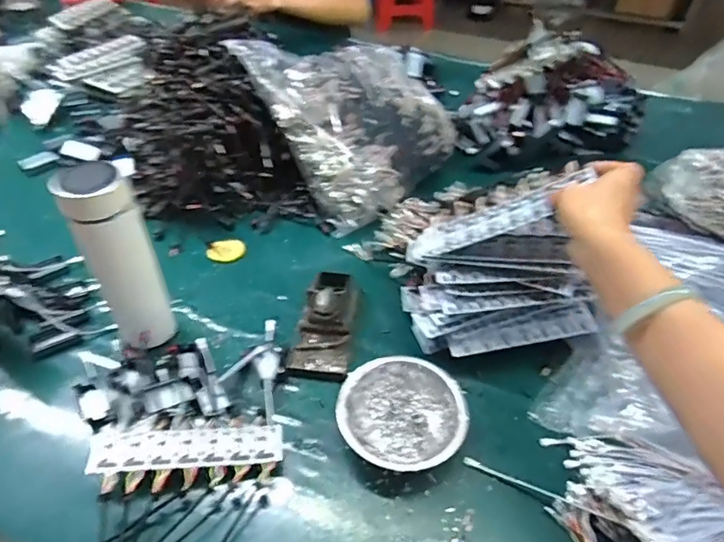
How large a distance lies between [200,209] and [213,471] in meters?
0.409

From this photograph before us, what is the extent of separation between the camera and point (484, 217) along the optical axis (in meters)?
0.552

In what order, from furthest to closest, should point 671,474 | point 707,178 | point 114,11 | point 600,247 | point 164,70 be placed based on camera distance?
point 114,11 → point 164,70 → point 707,178 → point 671,474 → point 600,247

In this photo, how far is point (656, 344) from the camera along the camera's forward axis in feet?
1.230

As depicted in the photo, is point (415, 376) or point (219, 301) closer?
point (415, 376)

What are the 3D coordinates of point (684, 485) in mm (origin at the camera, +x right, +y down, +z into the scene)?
(300, 200, 472)

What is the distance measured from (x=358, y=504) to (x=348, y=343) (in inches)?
7.49

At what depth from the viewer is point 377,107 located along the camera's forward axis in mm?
784

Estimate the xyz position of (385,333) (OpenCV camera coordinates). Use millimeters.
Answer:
(30, 81, 661)

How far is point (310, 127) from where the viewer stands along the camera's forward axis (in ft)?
2.390

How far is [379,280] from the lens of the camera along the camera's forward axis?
0.716 metres

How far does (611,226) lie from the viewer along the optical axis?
40.3cm

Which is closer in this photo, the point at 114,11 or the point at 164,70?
the point at 164,70

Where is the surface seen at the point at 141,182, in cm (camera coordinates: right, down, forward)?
(-33.8, -13.5, 77.8)

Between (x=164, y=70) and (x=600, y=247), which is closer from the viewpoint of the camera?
(x=600, y=247)

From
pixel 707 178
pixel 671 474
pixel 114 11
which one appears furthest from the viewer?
pixel 114 11

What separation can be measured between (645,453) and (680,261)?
240 millimetres

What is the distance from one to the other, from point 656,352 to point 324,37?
1348 millimetres

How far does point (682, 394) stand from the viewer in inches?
14.23

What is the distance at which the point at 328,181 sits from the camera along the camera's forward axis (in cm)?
74.1

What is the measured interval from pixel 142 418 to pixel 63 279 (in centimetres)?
28.9

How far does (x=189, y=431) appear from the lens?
51.2 centimetres

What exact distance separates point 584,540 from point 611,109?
705 millimetres
